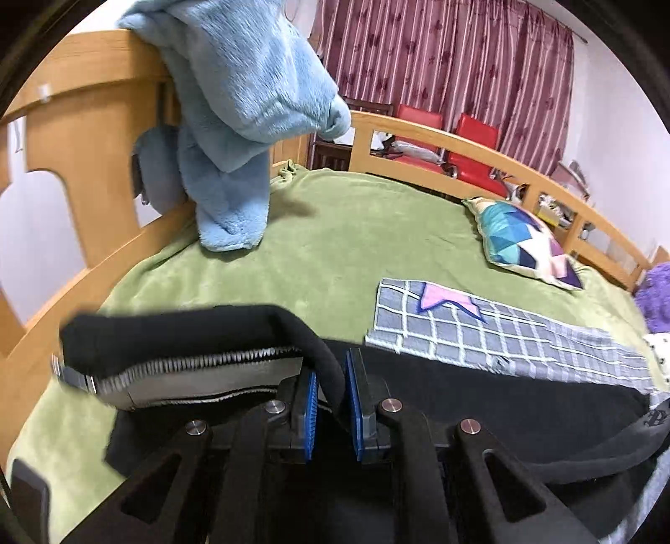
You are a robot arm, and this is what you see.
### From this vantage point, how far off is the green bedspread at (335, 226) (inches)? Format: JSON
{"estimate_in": 21.1}

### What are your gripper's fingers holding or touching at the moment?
They are at a black piece of fabric with a zipper.

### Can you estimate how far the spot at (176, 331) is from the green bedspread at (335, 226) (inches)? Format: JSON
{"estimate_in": 17.5}

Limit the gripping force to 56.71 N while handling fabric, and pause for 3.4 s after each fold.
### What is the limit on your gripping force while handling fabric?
56.71 N

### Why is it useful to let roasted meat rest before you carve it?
Resting helps the meat keep more of its juices when it is cut.

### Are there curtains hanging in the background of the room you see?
Yes, there are.

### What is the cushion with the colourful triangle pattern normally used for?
Resting or supporting the head

